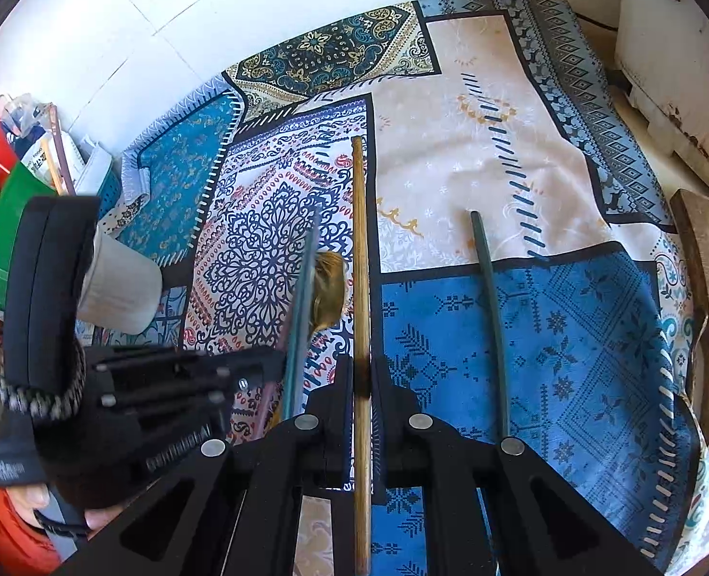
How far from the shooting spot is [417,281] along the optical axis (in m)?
0.18

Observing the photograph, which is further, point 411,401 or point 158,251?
point 158,251

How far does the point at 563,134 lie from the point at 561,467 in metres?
0.24

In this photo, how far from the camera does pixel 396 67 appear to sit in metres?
0.26

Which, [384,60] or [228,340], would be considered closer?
[228,340]

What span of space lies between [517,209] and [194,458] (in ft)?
0.68

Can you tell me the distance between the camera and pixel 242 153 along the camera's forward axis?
28.6cm

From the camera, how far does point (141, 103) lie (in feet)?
0.99

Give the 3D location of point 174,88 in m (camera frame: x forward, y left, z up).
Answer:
(0.296, 0.259, 0.288)

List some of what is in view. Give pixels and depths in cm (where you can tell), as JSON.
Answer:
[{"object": "white cup", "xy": [120, 286], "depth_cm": 20.8}, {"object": "wooden board", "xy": [706, 272]}, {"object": "patchwork cloth", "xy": [509, 142], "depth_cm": 18.5}, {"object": "wooden chopstick", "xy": [360, 243], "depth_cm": 12.9}, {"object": "dark green chopstick", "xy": [490, 310], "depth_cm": 15.7}, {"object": "white appliance", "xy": [677, 55]}]

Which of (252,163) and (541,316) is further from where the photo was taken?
(252,163)

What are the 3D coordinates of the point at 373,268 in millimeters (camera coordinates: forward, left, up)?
(188, -12, 12)

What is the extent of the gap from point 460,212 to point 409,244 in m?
0.04

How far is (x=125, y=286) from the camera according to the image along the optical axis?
213 mm

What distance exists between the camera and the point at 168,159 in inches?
14.18

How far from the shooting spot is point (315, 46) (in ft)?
0.83

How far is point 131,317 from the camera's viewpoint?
0.748ft
